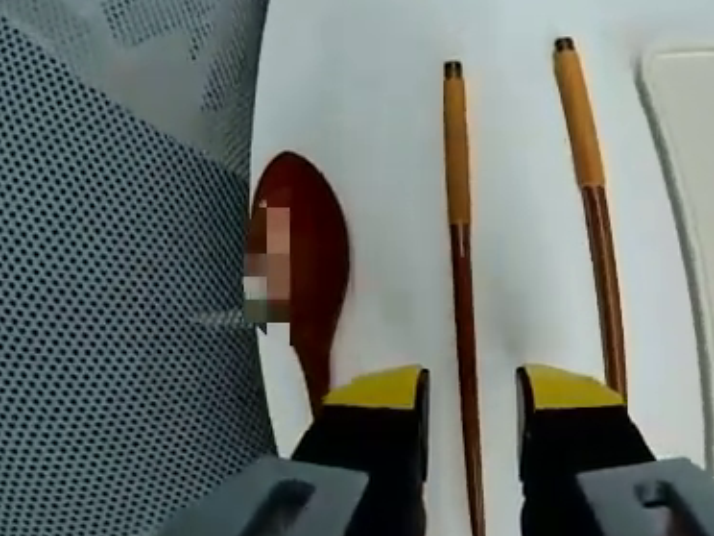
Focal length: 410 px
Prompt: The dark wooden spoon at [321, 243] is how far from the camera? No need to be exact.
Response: 5 in.

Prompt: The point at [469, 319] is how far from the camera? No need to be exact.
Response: 5 in.

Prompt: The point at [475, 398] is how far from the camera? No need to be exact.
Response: 5 in.

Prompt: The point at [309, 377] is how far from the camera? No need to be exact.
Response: 6 in.

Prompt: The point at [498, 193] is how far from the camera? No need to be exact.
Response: 5 in.

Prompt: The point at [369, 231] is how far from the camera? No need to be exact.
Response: 6 in.

